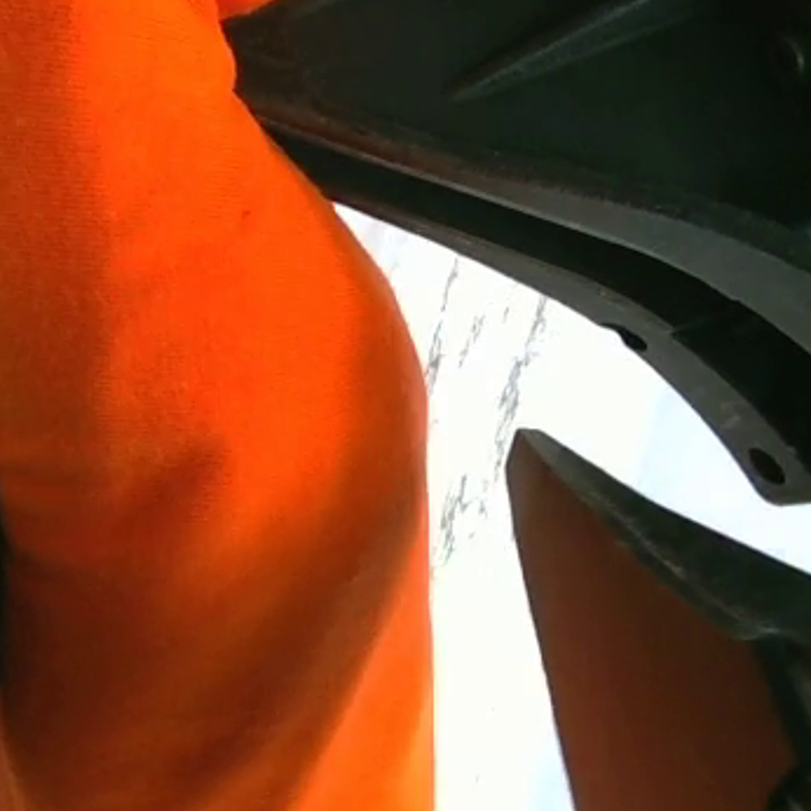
range to the orange fabric at column 181, row 348 from gripper tips	4.2cm
